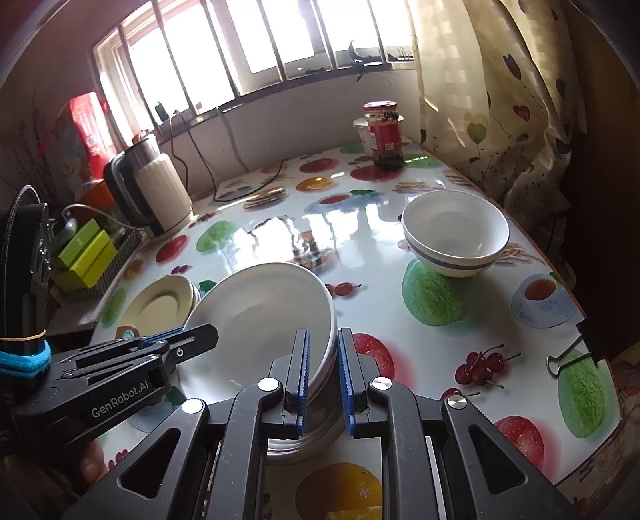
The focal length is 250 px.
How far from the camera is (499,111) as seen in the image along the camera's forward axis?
37.4cm

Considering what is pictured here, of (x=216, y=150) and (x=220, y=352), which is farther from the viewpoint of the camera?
(x=216, y=150)

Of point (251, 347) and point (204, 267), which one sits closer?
point (251, 347)

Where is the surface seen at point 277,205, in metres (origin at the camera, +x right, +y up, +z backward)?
(-0.079, 0.123, -0.444)

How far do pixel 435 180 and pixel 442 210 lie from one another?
0.587 feet

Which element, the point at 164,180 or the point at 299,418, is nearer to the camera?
the point at 299,418

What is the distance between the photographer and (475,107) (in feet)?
1.20

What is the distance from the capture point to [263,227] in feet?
1.31

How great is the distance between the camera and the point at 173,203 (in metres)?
0.48

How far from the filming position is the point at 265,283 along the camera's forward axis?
0.17m

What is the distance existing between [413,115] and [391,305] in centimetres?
62.1

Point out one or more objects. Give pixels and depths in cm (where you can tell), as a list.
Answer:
- steel bowl (303, 432)
- blue-banded bowl (456, 236): 24.1 cm
- curtain (500, 92)

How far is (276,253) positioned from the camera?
0.34 m

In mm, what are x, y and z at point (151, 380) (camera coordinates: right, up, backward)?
(-75, -49, -83)

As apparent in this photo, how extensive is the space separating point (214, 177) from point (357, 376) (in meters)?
0.76

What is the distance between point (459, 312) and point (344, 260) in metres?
0.15

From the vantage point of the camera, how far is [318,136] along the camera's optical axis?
0.62 m

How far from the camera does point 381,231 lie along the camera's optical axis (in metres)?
0.32
